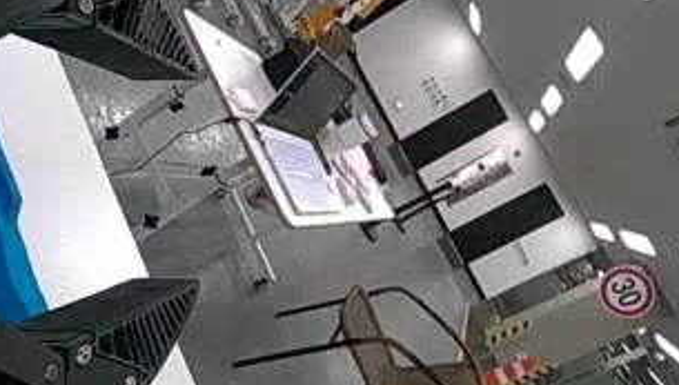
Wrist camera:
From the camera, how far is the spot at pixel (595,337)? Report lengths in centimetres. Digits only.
698.3
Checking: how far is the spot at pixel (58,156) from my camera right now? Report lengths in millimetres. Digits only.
470
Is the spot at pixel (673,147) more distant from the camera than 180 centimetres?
yes
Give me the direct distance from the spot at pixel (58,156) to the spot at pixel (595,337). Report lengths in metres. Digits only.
7.963
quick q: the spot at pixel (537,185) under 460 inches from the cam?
yes
